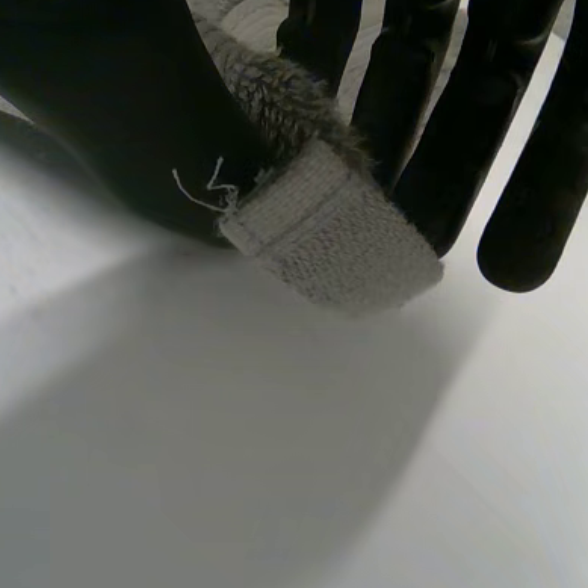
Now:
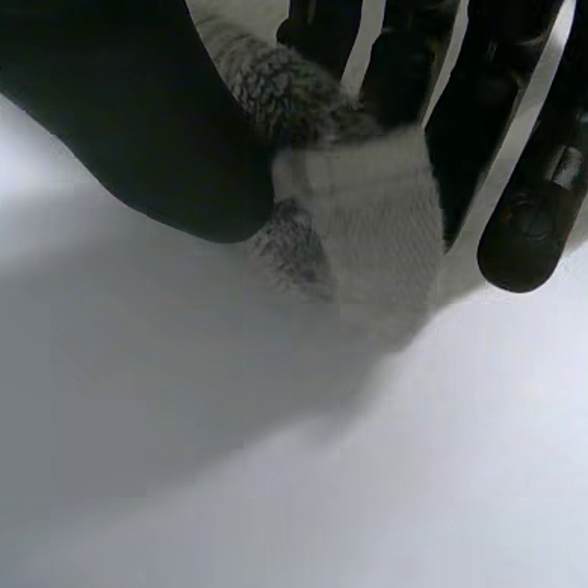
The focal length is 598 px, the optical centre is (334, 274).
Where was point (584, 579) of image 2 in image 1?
[517, 437]
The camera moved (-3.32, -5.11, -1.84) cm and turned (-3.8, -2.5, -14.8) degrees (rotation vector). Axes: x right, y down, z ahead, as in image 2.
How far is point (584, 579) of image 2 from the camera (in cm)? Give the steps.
Same point in image 1: (517, 437)
Lens distortion: small
With the camera's turn undone = (517, 437) rotated by (3.8, 2.5, 14.8) degrees = (499, 441)
Disparity in y = 441 − 579 = -138 px
Pixels from centre = 441 − 274 = 167 px
Depth = (focal length × move down − pixels from centre × move ahead) ÷ disparity = (598 × (-5.11) − 167 × (-1.84)) ÷ (-138) = (-3055.78 − (-307.28)) ÷ (-138) = -2748.5 ÷ (-138) = 19.9 cm
